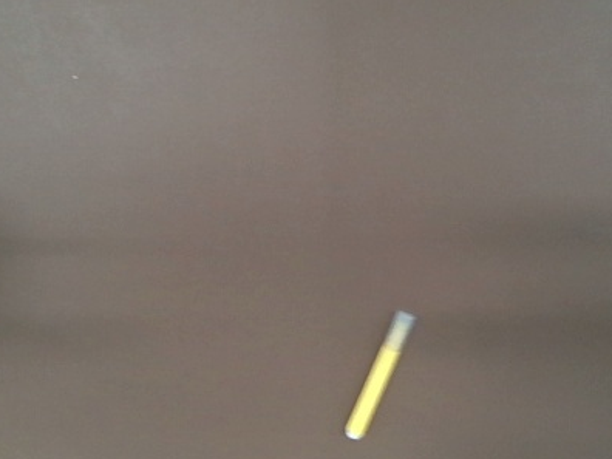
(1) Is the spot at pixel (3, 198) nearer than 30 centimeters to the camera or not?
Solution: No
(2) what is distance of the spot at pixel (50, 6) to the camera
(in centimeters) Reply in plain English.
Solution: The spot at pixel (50, 6) has a depth from the camera of 50.8 centimeters.
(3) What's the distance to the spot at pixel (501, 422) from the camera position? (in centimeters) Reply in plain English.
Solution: The spot at pixel (501, 422) has a depth from the camera of 55.0 centimeters.
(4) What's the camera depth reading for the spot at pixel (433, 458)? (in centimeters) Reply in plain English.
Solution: The camera is separated from the spot at pixel (433, 458) by 56.1 centimeters.
